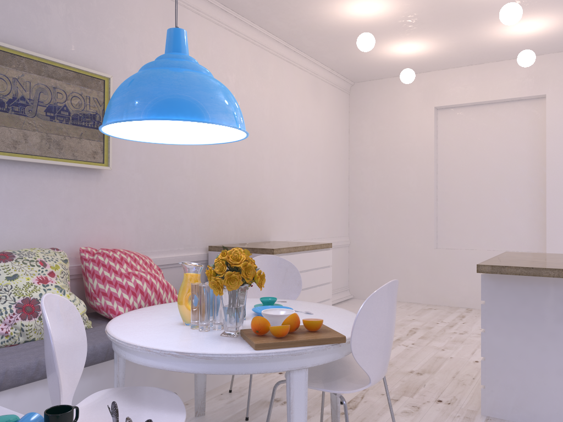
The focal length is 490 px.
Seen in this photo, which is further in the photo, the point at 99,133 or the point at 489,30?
the point at 489,30

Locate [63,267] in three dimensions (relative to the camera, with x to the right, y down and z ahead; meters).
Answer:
(-1.20, 0.31, 2.68)

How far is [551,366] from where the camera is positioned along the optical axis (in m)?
2.52

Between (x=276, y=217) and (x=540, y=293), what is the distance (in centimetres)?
294

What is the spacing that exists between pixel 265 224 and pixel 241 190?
1.73 ft

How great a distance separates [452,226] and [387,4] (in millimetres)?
2997

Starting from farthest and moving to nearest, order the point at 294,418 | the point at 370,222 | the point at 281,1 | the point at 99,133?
the point at 370,222 → the point at 281,1 → the point at 99,133 → the point at 294,418

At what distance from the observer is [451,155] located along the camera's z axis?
6126 mm

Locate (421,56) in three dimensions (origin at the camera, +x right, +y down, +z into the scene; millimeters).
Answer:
(1603, -1767, 5586)

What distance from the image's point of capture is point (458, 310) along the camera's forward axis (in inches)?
225

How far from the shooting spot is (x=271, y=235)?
16.5 ft

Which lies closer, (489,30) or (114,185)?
(114,185)

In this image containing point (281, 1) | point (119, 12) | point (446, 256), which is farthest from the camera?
point (446, 256)

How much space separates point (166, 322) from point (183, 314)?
114 mm

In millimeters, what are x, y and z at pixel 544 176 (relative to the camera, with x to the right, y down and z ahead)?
(3007, -400, 5584)

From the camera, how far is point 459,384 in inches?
126

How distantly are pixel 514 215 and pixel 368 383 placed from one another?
4.53 meters

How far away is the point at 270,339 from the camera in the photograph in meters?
1.73

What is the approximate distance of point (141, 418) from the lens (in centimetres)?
158

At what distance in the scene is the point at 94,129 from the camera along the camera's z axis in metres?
3.13

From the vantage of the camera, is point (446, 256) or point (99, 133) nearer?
point (99, 133)

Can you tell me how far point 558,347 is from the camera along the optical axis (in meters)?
2.50

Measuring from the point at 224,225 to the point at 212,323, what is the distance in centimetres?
238
